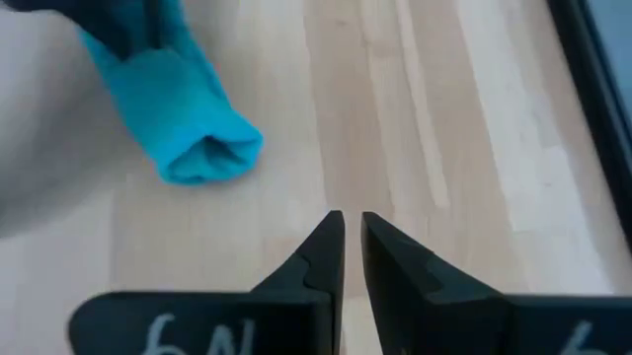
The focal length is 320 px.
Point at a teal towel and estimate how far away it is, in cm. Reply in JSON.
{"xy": [200, 142], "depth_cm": 20.1}
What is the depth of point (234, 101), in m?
0.231
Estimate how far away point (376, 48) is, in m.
0.262
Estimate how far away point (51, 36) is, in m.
0.220
